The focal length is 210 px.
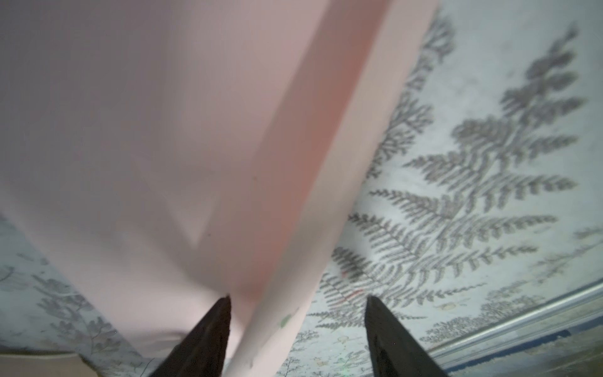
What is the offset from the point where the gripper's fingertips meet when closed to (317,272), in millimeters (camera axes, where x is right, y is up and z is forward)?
(8, 15, 0)

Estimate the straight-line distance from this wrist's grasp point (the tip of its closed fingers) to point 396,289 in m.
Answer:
0.05

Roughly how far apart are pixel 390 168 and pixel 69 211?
0.10 meters

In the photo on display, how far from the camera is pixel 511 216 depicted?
7.9 centimetres

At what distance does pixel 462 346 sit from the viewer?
0.586 feet

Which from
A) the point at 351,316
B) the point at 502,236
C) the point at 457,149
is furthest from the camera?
the point at 351,316

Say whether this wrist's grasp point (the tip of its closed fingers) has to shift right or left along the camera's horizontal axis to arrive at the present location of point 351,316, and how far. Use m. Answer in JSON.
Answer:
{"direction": "right", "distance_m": 0.033}

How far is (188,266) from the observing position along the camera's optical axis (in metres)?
0.09

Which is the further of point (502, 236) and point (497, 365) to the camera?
point (497, 365)

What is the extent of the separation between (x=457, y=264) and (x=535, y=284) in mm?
60

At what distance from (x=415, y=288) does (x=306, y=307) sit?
0.194 feet

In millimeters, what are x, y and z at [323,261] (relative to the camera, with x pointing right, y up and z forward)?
(11, -30, 91)

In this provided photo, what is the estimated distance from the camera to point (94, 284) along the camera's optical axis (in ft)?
0.32

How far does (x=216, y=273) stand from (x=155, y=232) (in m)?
0.03

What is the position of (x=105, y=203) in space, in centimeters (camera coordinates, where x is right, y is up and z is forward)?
(-6.1, -0.4, 6.7)

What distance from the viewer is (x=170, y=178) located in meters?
0.06

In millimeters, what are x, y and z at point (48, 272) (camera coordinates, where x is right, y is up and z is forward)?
(-106, -33, 89)

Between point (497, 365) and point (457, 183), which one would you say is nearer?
point (457, 183)

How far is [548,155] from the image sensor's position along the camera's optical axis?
0.06m

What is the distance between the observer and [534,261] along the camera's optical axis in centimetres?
10.0

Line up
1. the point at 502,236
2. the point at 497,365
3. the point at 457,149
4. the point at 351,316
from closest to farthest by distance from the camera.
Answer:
the point at 457,149
the point at 502,236
the point at 351,316
the point at 497,365

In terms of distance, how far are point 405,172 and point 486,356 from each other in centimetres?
25.2

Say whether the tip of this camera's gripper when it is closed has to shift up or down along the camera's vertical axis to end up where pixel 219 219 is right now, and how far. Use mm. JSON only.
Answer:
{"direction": "up", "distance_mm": 41}

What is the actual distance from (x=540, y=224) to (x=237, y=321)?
0.15m

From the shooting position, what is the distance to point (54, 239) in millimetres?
77

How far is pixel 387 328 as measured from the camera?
0.07 meters
